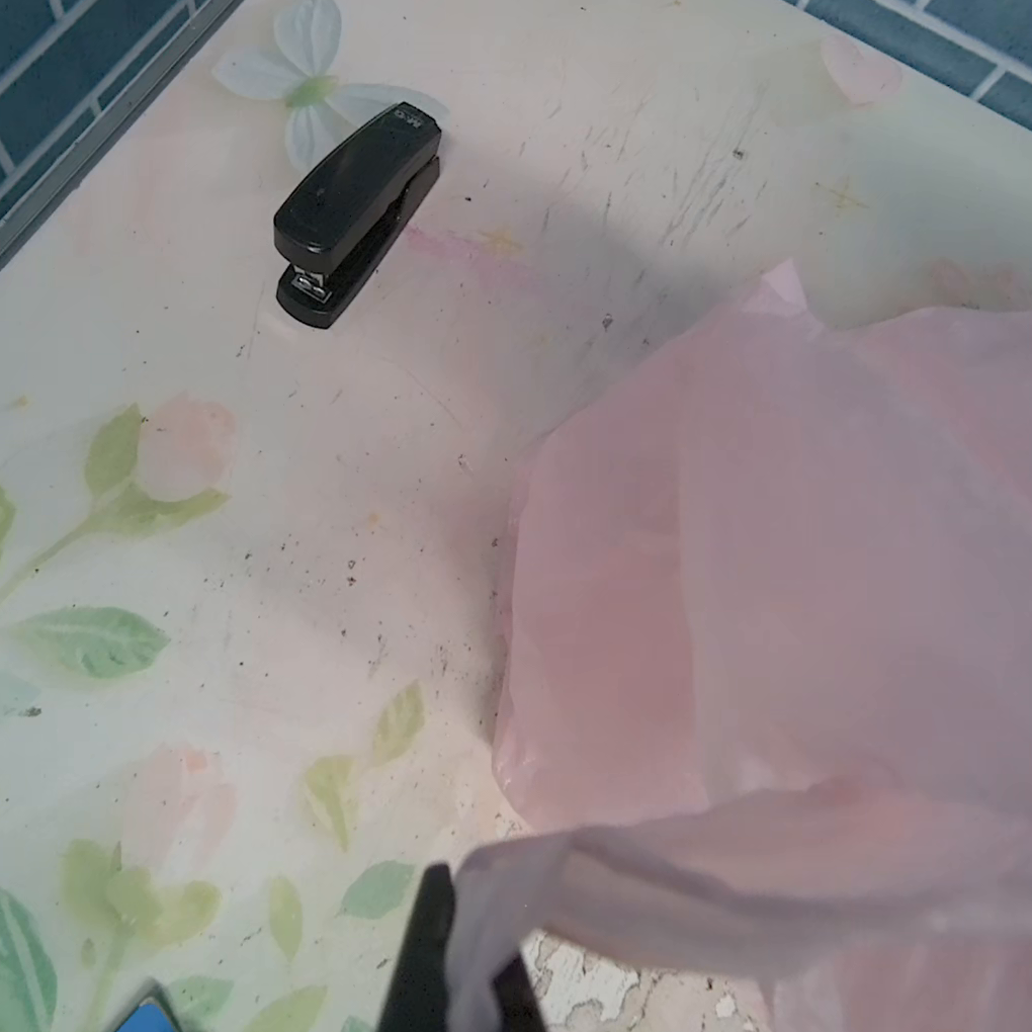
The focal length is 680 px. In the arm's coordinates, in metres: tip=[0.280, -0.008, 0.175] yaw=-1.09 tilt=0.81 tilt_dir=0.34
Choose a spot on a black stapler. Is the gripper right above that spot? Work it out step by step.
Black stapler: pixel (347, 211)
Where the gripper would land: (446, 894)
Error right in the image ≈ -0.022 m
Error up in the image ≈ 0.216 m
Image right, in the arm's axes = (cos(yaw), sin(yaw)) = (cos(-1.09), sin(-1.09)) = (0.462, -0.887)
Image up, in the arm's axes = (-sin(yaw), cos(yaw)) = (0.887, 0.462)
Move = error right × image right + error up × image up = -0.022 × (0.462, -0.887) + 0.216 × (0.887, 0.462) = (0.181, 0.119) m
Goal = tip + move = (0.280, -0.008) + (0.181, 0.119) = (0.461, 0.111) m
Distance to move = √(0.181² + 0.119²) = 0.217 m
Lined up (within 0.02 m)? 0.217 ≥ 0.02, so no
